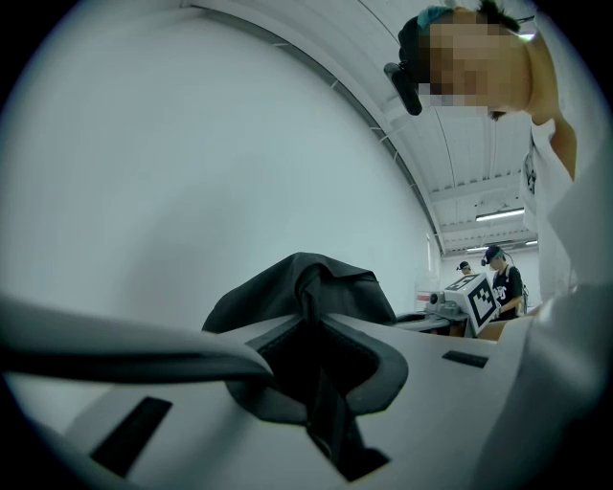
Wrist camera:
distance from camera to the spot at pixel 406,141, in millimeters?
approximately 1262 millimeters

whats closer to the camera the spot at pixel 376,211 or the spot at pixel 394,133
the spot at pixel 376,211

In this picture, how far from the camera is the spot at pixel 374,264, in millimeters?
approximately 790 millimeters

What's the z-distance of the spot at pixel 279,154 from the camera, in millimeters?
approximately 455 millimeters

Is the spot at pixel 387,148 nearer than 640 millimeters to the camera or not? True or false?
false

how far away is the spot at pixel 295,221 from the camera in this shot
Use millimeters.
approximately 474 millimeters

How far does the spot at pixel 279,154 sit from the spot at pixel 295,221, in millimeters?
approximately 249 millimeters

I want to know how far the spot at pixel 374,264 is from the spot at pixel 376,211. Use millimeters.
approximately 352 millimeters

